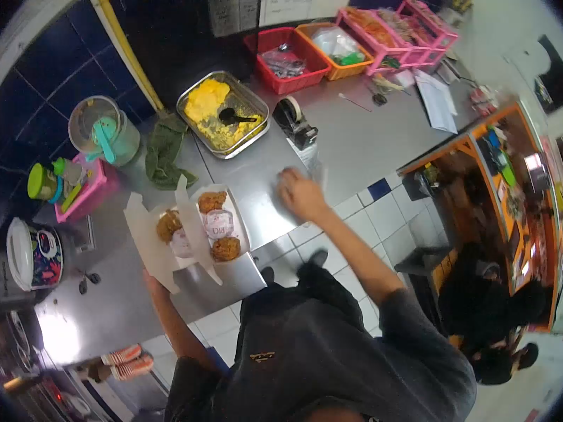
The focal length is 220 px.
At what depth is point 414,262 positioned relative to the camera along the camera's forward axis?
1.473m

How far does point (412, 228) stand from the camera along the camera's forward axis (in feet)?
4.854

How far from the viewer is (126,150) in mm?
576

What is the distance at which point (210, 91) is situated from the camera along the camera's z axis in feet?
2.015

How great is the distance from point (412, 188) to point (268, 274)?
4.152ft

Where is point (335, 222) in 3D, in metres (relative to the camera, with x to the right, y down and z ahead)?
(0.116, 0.025, 0.452)

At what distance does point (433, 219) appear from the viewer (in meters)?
1.537

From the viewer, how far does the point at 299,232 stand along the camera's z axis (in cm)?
148.6

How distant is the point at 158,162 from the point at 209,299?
1.442ft

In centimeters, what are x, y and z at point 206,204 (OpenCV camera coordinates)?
(-19.9, -1.8, 55.1)

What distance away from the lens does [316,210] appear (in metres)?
0.465

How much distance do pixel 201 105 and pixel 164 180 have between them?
0.268m

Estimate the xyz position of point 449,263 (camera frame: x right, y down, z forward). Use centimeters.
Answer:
(107.6, 33.8, 105.7)

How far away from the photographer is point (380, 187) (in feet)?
5.092

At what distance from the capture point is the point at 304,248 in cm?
141.1
